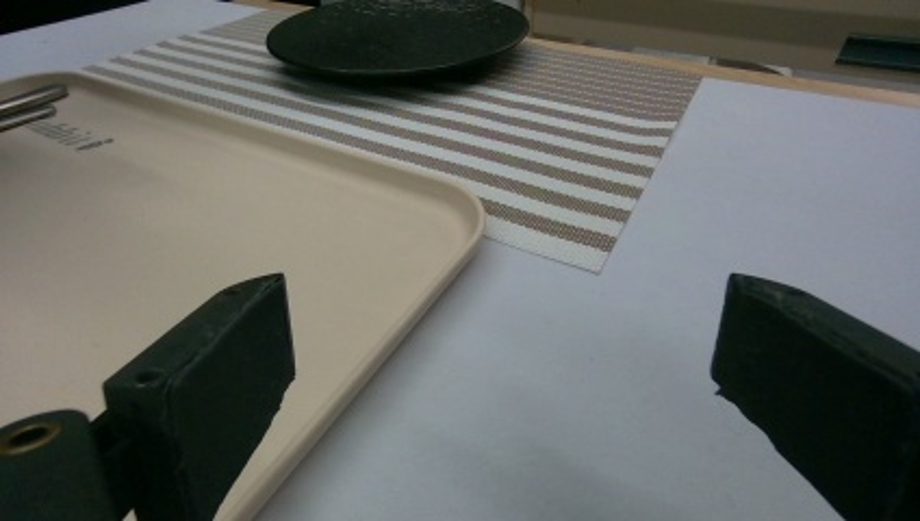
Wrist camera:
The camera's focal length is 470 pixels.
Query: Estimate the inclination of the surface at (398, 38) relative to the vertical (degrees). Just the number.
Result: 86
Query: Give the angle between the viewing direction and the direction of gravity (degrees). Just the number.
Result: 48
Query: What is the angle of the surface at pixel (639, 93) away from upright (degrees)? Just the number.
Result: 89
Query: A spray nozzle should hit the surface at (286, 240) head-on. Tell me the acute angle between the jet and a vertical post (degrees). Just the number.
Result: 1
